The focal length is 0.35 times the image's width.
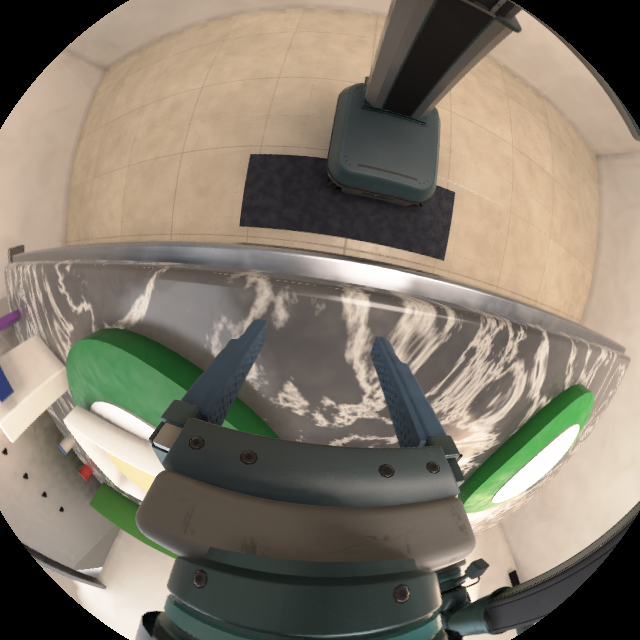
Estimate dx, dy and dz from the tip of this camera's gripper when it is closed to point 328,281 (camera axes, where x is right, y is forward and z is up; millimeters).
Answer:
(10, 95, 59)

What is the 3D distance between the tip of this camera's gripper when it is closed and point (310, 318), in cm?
7.9

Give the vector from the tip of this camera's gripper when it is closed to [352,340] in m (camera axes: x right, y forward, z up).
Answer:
(0.037, 0.085, -0.009)

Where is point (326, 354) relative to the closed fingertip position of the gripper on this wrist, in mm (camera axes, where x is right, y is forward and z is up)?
(7, 92, -26)

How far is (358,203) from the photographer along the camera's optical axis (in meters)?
0.982

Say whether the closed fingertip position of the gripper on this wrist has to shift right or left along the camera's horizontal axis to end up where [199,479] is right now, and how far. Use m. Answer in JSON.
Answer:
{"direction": "left", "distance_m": 0.029}

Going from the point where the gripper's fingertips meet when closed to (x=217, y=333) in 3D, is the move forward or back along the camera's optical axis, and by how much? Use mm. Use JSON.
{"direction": "forward", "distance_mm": 87}

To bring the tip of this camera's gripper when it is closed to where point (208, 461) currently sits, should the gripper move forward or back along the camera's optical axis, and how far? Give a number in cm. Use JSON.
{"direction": "back", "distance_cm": 12.4}

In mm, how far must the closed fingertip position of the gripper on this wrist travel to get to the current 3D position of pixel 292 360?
107

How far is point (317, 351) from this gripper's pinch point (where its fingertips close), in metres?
0.094

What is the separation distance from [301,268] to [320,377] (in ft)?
0.461

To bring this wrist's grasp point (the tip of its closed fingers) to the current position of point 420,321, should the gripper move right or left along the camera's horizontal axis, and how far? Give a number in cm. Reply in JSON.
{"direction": "right", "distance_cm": 11.6}

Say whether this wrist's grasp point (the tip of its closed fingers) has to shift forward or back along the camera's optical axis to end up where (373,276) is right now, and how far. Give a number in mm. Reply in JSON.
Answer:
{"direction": "forward", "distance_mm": 118}

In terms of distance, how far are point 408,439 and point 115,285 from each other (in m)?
0.389

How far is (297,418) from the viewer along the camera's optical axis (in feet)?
0.978

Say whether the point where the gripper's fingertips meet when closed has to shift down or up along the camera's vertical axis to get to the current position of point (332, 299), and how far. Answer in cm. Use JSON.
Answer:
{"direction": "up", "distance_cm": 3.6}

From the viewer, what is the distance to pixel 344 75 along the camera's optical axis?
0.699m

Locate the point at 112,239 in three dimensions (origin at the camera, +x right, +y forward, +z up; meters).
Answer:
(-1.471, 1.034, 0.571)

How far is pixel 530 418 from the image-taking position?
0.315m

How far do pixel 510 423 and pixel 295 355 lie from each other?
46.6 cm
